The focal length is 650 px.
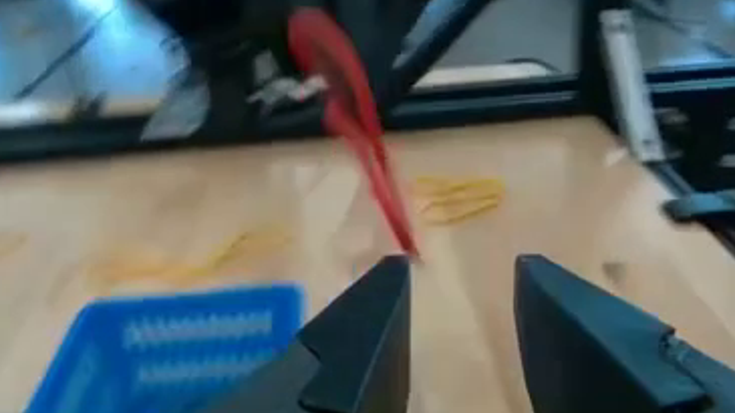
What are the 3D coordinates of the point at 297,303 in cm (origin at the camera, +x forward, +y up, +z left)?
(32.9, -4.8, 3.5)

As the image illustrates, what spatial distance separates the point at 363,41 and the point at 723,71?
0.62m

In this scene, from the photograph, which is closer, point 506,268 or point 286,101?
point 506,268

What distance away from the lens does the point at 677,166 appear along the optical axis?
668mm

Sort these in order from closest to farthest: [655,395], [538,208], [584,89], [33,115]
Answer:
[655,395] < [538,208] < [584,89] < [33,115]

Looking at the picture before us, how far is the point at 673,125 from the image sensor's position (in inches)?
25.69

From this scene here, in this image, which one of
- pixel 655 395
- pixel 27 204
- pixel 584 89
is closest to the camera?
pixel 655 395

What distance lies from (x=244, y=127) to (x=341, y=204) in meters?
0.16

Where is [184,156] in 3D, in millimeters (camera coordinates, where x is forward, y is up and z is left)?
(624, 48, 172)

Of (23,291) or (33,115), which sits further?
(33,115)

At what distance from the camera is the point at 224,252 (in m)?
0.48

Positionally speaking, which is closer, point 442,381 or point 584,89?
point 442,381

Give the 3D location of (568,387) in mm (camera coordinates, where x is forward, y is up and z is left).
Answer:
(84, -24, -26)

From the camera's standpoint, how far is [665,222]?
46.9 centimetres

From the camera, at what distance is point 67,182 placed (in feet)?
1.95

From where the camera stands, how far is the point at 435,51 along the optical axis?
60.6 cm

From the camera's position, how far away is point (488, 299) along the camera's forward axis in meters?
0.41

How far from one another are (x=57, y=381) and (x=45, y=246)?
23.5 cm

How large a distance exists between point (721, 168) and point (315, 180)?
43.6 cm

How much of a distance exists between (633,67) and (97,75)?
3.33 meters

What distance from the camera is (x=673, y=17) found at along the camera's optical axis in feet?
11.69

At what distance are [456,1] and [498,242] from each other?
0.25 meters

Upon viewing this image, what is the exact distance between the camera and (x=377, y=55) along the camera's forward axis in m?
0.20
